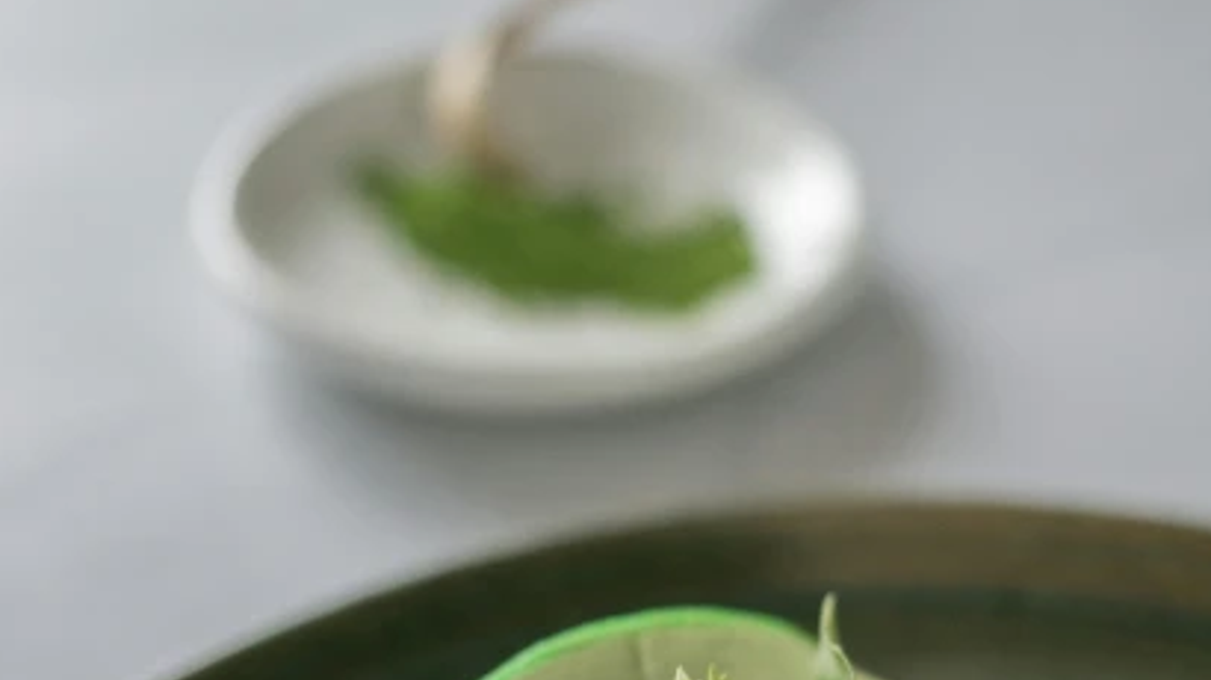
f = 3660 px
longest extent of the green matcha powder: 54 millimeters
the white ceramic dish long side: 90 millimeters
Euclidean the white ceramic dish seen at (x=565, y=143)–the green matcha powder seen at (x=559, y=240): 33 millimeters
